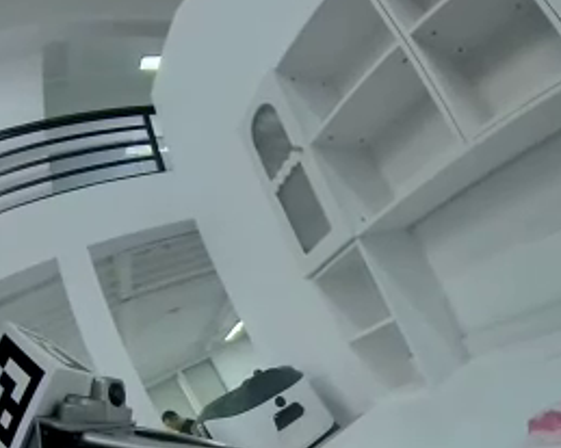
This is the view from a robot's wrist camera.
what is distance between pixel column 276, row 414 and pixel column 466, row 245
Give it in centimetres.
111 centimeters
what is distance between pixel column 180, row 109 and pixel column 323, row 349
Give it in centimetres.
209 centimeters
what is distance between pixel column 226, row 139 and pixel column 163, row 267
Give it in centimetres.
179 centimeters
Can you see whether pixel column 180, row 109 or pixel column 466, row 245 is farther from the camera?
Pixel column 180, row 109
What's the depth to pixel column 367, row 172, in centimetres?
112 centimeters
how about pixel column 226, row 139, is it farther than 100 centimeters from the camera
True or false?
True
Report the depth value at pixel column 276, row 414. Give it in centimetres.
137 centimeters
